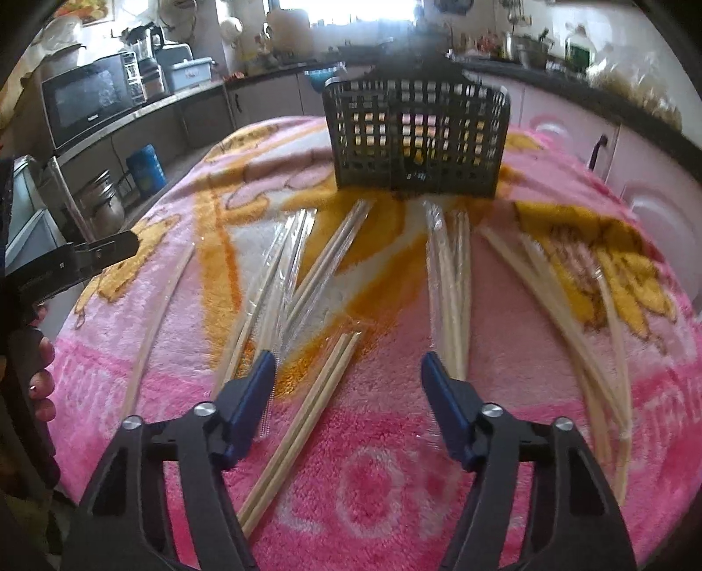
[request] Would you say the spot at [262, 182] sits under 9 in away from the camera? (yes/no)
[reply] no
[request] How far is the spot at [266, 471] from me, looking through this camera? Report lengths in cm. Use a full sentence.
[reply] Along the camera's viewing axis, the spot at [266, 471] is 10.7 cm out.
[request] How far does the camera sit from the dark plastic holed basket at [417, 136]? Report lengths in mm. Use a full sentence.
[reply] The estimated depth of the dark plastic holed basket at [417, 136] from the camera is 226 mm.
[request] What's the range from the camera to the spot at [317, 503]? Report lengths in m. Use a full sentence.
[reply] Looking through the camera, the spot at [317, 503] is about 0.099 m away.
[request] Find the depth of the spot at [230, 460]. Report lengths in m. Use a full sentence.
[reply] The spot at [230, 460] appears at a camera distance of 0.059 m.
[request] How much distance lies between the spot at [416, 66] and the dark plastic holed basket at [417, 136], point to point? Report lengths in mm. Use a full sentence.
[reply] Going straight from the spot at [416, 66] to the dark plastic holed basket at [417, 136] covers 96 mm.
